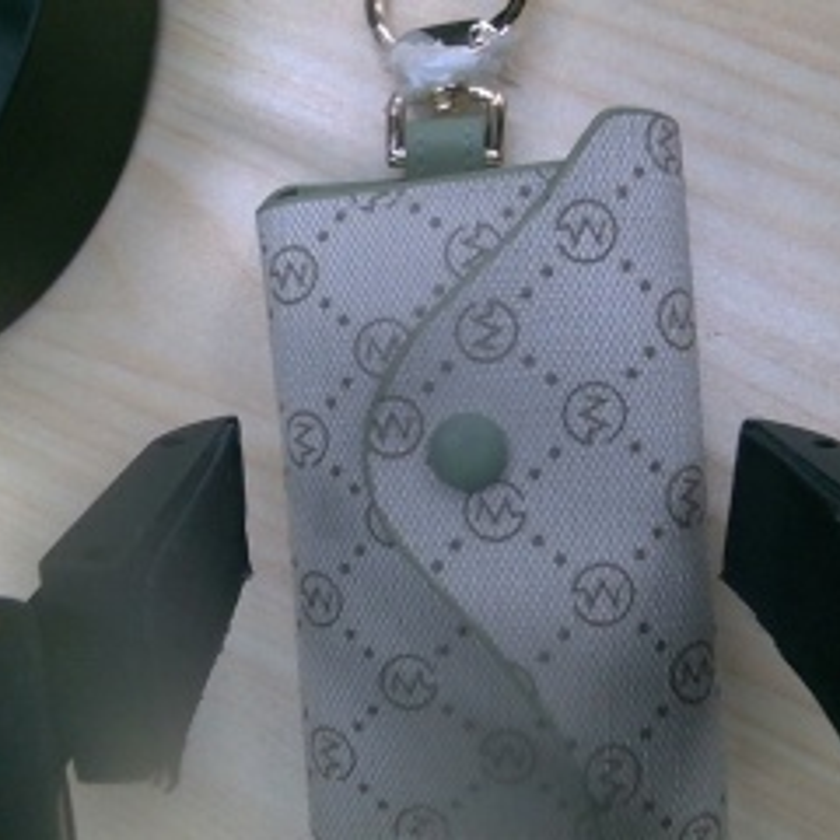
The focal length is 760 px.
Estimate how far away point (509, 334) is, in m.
0.102
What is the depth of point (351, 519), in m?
0.111
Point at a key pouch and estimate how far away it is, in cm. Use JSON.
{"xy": [477, 288], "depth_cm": 10.1}
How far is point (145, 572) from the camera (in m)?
0.068
